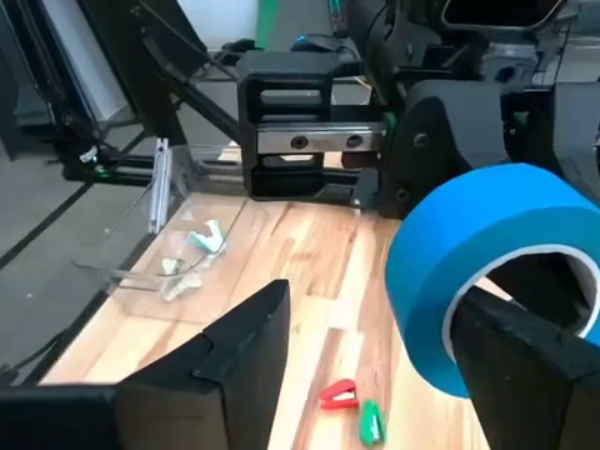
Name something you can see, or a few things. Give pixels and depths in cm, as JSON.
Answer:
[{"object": "roll", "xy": [509, 255], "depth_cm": 8.9}]

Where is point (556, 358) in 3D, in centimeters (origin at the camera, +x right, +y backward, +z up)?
(4.1, -6.1, -2.1)

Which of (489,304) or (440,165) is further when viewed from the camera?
(440,165)

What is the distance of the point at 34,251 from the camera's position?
205.7 cm

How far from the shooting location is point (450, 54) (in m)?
0.150

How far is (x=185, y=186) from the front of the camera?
2.356 ft

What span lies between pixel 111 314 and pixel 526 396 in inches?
22.77

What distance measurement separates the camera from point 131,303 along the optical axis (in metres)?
0.569

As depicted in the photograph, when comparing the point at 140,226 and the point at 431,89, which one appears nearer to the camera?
the point at 431,89

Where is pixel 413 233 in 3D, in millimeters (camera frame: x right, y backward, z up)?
(29, -101, -2)

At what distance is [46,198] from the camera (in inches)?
94.83

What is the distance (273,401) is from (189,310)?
0.481 m

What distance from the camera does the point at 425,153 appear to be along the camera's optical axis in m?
0.137

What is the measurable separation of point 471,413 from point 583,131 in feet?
1.132

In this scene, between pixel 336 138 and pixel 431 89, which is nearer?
pixel 431 89

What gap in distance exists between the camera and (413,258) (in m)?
0.098

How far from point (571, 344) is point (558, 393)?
0.43 inches

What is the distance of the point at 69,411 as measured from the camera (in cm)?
3.7
